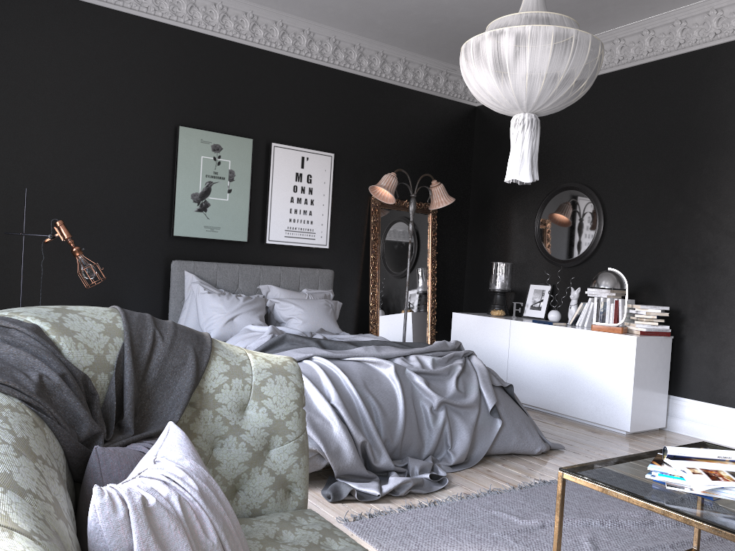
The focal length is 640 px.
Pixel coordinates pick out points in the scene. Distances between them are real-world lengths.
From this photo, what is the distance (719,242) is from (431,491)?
3.64 meters

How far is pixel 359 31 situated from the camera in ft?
22.7

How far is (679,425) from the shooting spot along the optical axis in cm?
581

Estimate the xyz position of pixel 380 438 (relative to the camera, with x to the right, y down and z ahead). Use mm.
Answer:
(83, 940, 3972)

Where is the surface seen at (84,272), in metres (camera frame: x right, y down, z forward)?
(-2.21, -0.12, 4.97)

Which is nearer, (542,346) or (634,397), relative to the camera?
(634,397)

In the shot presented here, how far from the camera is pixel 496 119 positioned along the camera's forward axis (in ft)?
26.1

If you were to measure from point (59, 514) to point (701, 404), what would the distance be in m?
5.79

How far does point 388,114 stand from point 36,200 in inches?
154

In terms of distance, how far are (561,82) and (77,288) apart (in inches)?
176

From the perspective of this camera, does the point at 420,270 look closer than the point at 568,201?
No

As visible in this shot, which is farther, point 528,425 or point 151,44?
point 151,44

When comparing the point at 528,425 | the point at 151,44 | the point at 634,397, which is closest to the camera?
the point at 528,425

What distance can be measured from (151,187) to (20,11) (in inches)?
69.4

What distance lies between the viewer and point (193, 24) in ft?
20.1

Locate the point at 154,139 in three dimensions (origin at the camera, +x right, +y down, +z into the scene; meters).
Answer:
(-2.01, -1.40, 6.01)

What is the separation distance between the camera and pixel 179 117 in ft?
20.1

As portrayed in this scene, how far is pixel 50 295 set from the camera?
5.59 m

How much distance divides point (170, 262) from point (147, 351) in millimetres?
4309

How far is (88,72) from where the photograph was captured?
5.66 metres

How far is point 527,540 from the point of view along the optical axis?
3.19 meters

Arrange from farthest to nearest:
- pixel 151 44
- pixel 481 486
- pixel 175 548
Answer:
pixel 151 44
pixel 481 486
pixel 175 548

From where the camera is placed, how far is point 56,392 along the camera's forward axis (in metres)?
1.54
